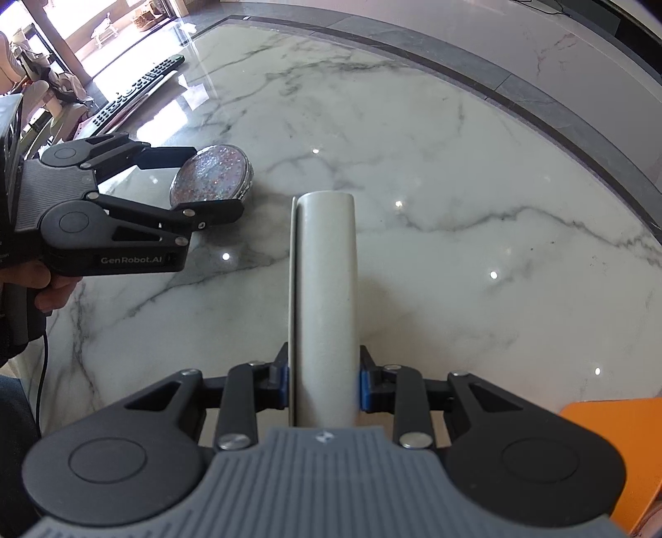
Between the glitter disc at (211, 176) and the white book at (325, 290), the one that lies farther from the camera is the glitter disc.
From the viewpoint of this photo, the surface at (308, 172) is 9.5 inches away.
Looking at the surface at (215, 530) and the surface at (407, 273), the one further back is the surface at (407, 273).
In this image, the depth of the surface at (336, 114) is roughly 10.4 inches.
